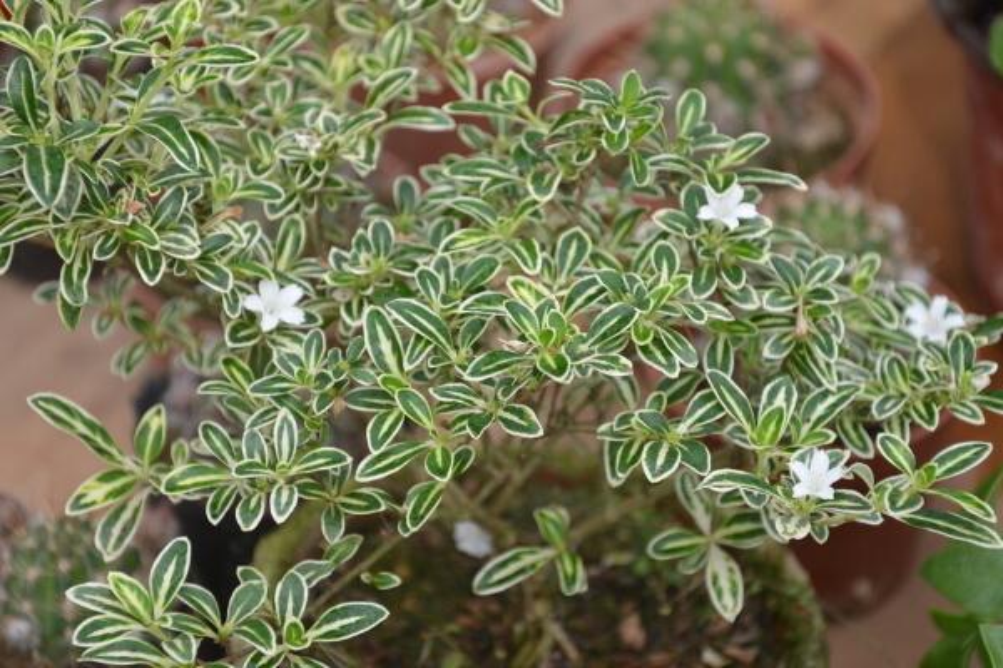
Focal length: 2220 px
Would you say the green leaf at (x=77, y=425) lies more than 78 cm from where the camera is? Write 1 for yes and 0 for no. 0
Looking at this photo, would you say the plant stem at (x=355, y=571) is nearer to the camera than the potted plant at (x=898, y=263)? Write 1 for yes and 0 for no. 1
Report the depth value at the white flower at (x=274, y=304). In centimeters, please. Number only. 41.2
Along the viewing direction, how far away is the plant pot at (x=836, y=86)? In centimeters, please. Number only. 65.4
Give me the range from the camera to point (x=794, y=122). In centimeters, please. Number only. 65.2
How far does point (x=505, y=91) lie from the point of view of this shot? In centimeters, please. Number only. 42.7
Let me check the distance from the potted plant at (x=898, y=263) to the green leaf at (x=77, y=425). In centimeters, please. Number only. 23.6
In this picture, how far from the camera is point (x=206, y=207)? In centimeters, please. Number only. 41.8
